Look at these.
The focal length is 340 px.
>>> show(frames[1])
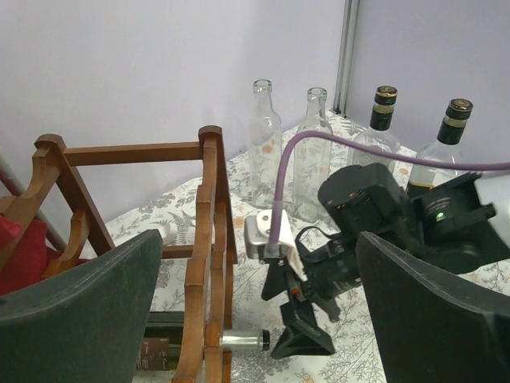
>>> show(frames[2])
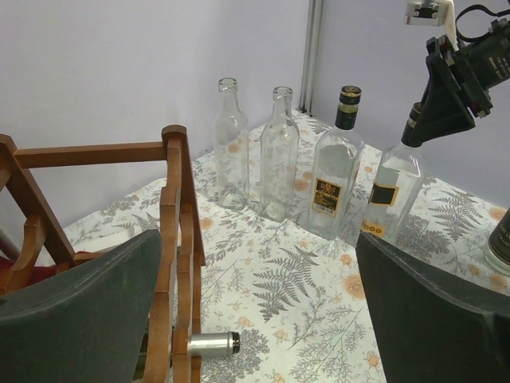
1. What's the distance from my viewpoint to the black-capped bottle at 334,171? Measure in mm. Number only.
535
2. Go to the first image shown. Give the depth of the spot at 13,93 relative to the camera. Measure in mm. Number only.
497
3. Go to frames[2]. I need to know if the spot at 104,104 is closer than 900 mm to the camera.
Yes
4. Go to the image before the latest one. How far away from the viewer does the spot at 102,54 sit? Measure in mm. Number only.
548
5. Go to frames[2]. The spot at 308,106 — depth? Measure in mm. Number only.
1023
